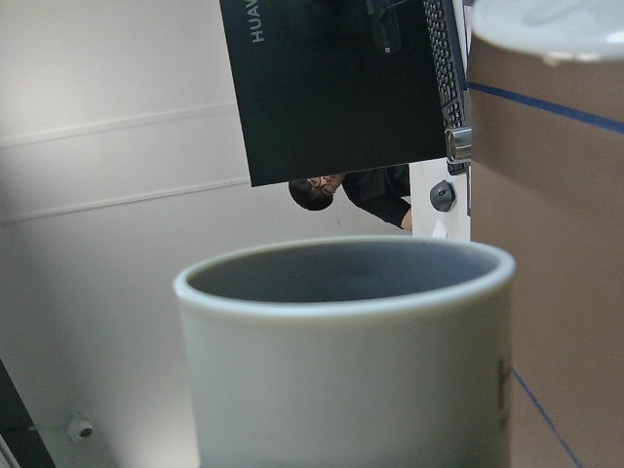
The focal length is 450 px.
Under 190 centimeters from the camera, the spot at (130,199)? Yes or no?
No

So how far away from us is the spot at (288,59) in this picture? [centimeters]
Approx. 70.3 centimeters

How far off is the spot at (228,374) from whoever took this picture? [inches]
Approx. 4.1 inches

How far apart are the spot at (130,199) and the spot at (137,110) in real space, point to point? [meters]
Approx. 0.526 meters

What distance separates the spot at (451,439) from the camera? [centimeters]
Approx. 15.1 centimeters

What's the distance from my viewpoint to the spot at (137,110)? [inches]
Approx. 101.5 inches

